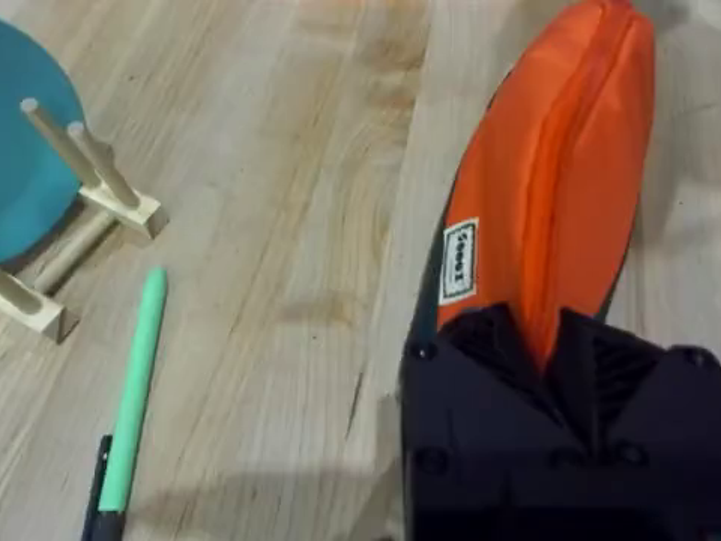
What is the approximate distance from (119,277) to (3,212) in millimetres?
59

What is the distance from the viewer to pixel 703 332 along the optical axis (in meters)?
0.262

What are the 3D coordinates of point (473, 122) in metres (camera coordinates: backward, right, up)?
(-0.329, 0.069, 0.090)

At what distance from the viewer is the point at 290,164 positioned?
0.316 meters

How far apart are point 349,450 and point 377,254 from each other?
10.0 centimetres

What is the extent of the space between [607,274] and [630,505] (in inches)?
5.49

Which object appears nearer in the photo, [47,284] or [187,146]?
[47,284]

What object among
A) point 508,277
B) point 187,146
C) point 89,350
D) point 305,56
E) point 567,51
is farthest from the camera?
point 305,56

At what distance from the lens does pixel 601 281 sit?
214 mm

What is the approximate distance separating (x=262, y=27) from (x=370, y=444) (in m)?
0.280

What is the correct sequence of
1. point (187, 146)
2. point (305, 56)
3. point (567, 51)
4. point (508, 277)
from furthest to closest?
point (305, 56), point (187, 146), point (567, 51), point (508, 277)

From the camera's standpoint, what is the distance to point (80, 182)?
0.287m

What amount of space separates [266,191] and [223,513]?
0.538 feet

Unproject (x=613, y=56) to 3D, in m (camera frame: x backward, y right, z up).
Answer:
(-0.238, 0.112, 0.095)

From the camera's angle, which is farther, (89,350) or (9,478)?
(89,350)

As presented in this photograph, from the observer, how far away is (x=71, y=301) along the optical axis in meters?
0.279

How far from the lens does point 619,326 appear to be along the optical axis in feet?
0.864

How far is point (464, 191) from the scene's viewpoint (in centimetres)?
23.0

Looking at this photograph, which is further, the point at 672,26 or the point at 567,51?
the point at 672,26

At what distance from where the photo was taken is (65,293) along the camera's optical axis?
0.281m

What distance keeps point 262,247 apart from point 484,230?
0.128 meters

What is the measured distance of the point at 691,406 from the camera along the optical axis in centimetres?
11.5

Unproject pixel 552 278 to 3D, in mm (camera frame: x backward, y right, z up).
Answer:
(-186, 66, -3)
